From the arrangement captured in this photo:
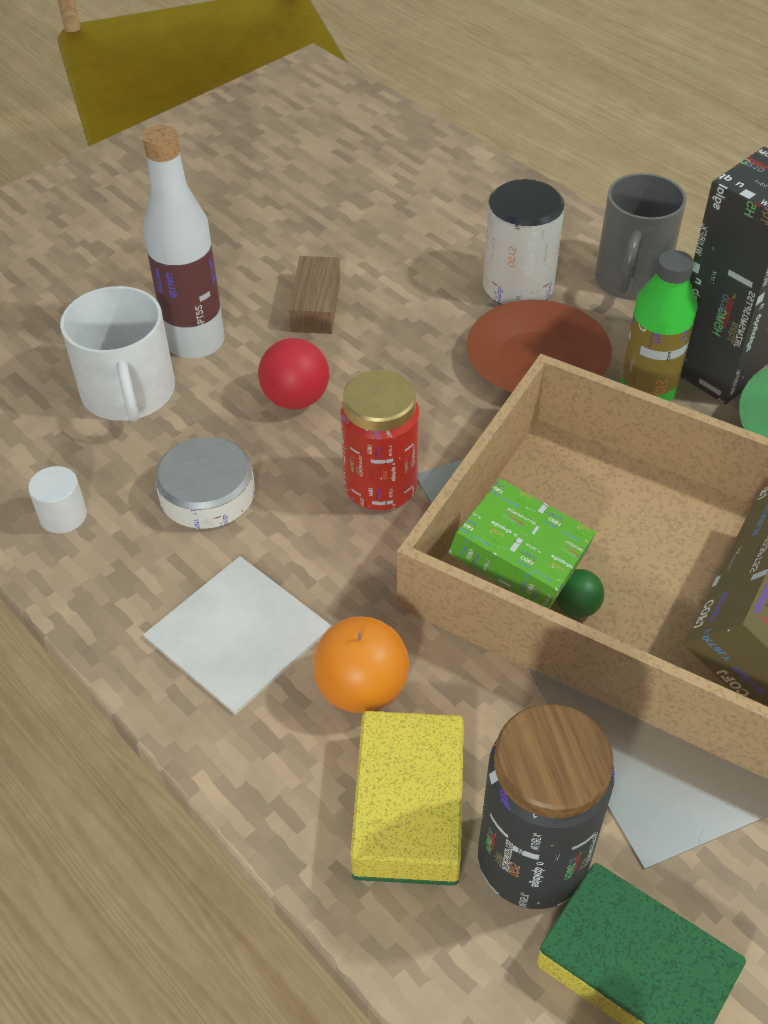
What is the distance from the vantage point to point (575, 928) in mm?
772

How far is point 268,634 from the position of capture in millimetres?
957

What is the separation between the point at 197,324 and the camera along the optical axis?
1.143m

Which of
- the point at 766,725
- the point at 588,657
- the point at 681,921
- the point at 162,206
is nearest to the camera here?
the point at 681,921

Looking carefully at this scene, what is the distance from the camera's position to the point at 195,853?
1.540 meters

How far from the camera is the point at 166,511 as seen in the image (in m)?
1.033

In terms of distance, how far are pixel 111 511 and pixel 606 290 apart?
1.829ft

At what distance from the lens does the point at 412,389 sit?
97.7 cm

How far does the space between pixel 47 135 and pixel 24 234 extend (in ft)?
4.775

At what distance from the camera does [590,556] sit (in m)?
1.007

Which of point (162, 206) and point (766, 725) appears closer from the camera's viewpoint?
point (766, 725)

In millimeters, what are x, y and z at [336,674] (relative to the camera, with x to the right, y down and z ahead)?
(-35, 119, 871)

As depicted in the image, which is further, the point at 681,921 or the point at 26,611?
the point at 26,611

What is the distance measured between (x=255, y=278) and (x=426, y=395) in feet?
0.823

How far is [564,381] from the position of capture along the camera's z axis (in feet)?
3.478

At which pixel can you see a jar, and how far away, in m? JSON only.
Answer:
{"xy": [544, 804], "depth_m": 0.700}

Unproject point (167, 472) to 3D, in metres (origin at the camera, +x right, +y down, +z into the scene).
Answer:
(-0.188, -0.034, 1.029)

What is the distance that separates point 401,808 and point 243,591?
9.85 inches
